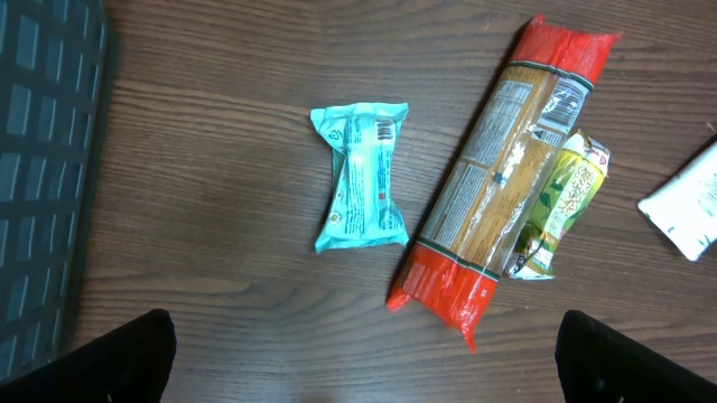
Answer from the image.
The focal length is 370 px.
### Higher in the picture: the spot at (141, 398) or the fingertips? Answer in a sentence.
In the picture, the fingertips appear higher than the spot at (141, 398).

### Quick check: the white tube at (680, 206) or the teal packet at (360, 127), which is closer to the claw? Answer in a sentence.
The fingertips lie closer to one of the white tube at (680, 206) and the teal packet at (360, 127): the teal packet.

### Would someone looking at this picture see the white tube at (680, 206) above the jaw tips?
Yes.

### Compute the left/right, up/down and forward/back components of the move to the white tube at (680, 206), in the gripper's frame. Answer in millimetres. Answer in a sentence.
The TCP reaches the white tube at (680, 206) after a tool-frame translation of 313 millimeters right, 86 millimeters down and 243 millimeters forward.

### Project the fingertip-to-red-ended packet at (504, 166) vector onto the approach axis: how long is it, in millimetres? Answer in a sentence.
The forward distance from the fingertips along the tool axis to the red-ended packet at (504, 166) is 216 millimeters.

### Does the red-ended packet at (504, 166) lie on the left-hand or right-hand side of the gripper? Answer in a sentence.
Relative to my fingers, the red-ended packet at (504, 166) is on my right.

